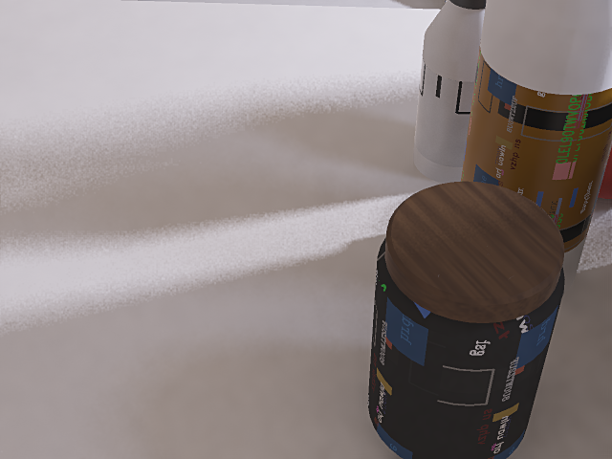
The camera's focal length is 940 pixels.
the jar @ column 462, row 320 depth (from camera)	15.2in.
the spot at column 526, row 381 ↔ the jar @ column 462, row 320 distance	2.3in.
sensor-to-spot at column 425, row 124 distance	23.9in.
depth reading for the spot at column 518, row 438	18.2in.
the spot at column 518, row 438 distance from the spot at column 540, row 395	1.8in.
the spot at column 605, row 190 distance from lens	23.1in.
d(the spot at column 425, row 124, the spot at column 466, row 50)	2.6in.
